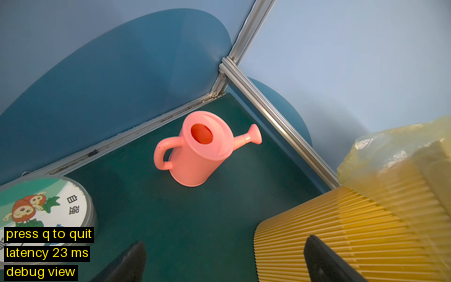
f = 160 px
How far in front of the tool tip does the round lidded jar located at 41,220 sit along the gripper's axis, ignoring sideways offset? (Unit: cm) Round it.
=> Roughly 5 centimeters.
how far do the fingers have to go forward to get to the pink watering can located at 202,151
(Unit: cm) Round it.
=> Roughly 16 centimeters.
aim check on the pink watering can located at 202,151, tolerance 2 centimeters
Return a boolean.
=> False
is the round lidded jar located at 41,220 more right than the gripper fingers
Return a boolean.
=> False
